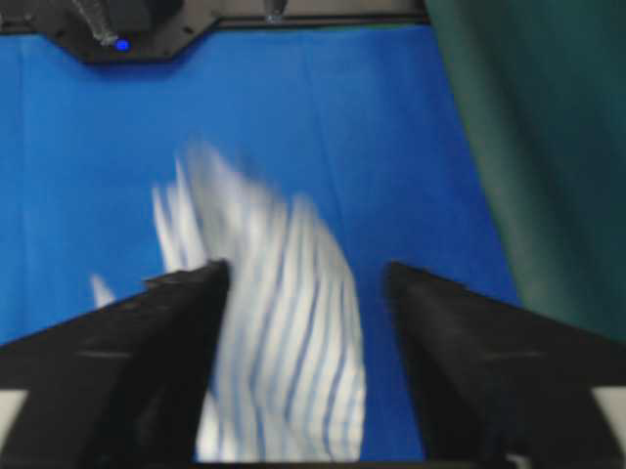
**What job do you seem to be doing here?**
Handling or folding a cloth

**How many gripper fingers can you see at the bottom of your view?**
There are two gripper fingers.

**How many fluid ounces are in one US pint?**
One US pint is 16 US fluid ounces.

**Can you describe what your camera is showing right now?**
A crumpled, striped piece of light-coloured cloth lies on a flat blue surface, with dark gripper fingers reaching in from the lower left and lower right. Green material runs down the right side, and a dark piece of equipment with a small blue light is at the top left.

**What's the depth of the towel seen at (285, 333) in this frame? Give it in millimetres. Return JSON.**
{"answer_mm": 501}

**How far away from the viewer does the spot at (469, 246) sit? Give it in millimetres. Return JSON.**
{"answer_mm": 559}

